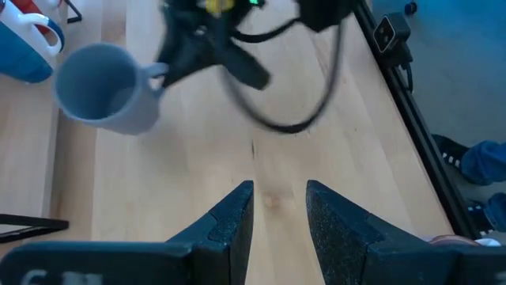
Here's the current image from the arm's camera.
would 10 centimeters of forward travel leave the gripper short of the handle @ (28,19)
Yes or no?
Yes
Is the handle @ (28,19) left or right of the robot hand?
Left
